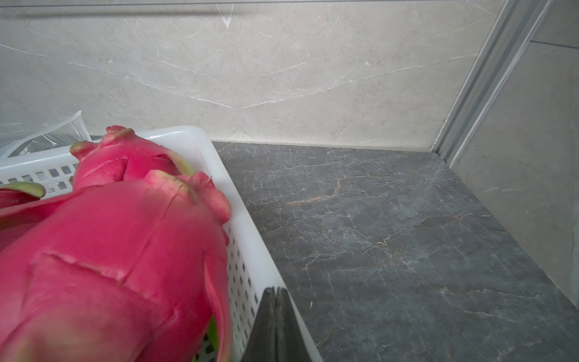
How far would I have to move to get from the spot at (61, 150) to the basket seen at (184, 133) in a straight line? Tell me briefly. Looks like 4.4 inches.
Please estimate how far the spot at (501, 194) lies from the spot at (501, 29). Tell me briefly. Just about 9.6 inches.
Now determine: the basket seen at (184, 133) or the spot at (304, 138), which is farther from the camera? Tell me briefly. Looks like the spot at (304, 138).
